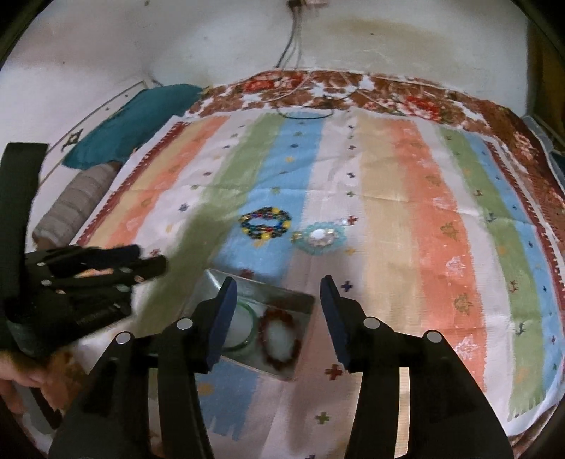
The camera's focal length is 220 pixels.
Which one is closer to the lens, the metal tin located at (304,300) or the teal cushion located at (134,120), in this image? the metal tin
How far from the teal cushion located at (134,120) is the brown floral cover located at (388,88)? 101.5 cm
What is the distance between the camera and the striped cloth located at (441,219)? 31.7 cm
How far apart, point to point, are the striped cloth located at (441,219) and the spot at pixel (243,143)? 51.0 cm
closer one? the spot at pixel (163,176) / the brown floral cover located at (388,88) the spot at pixel (163,176)
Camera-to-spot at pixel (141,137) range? 65.0 cm
